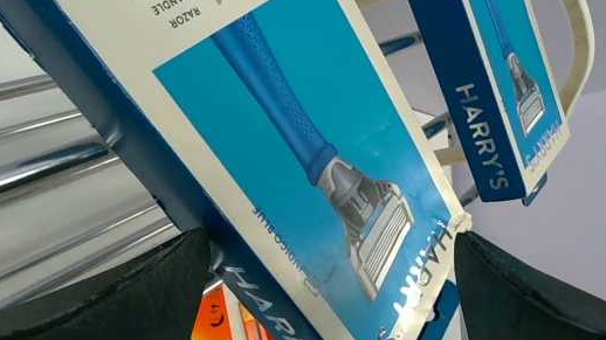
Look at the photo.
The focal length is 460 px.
Q1. Within the frame, could more equal-width items be lined up side by side to the left of the box @ <199, 26> than to its right?
A1. no

Q2. A crop window starts centred on the image; to bring it closer to the box @ <199, 26>, should it slide right or left?
A2. left

